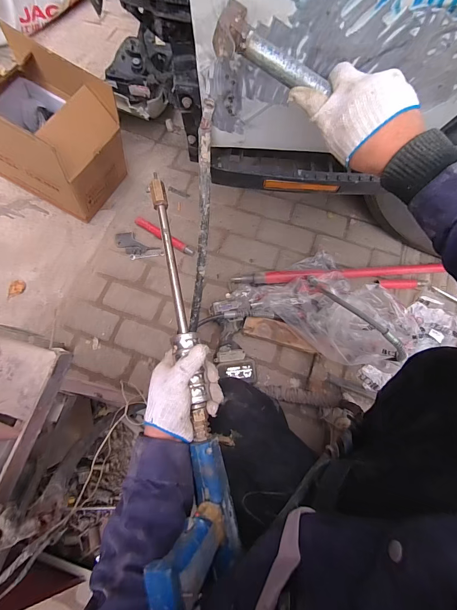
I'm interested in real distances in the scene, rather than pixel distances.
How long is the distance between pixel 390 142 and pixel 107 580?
0.583 metres

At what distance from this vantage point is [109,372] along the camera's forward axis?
91.4cm

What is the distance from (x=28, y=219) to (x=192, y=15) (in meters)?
0.929

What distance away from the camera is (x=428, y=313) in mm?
924

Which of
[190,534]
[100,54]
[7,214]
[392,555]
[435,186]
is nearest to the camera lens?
[392,555]

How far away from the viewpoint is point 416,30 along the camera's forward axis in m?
0.363

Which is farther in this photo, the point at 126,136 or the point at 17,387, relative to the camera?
the point at 126,136

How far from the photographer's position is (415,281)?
973 mm

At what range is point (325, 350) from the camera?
2.738ft

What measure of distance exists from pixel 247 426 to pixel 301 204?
819 millimetres

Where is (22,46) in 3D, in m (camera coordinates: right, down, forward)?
(-0.565, -0.707, 0.833)

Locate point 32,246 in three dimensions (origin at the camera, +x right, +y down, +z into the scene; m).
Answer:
(-0.657, -0.195, 1.016)

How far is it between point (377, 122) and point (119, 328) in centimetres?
85.4

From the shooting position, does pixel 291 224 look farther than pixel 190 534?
Yes

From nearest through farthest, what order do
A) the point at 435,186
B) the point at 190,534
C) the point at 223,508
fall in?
1. the point at 435,186
2. the point at 190,534
3. the point at 223,508

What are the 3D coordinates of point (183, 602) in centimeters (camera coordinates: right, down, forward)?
(-4.4, 29.1, 29.7)

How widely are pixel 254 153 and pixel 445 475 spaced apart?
611 millimetres

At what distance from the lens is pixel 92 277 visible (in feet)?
3.335

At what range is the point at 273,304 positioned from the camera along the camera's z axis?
36.74 inches

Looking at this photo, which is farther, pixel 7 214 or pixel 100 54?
pixel 100 54

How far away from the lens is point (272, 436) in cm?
57.3

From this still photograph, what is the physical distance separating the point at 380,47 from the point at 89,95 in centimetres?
78.6

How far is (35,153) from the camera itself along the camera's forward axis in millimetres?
780
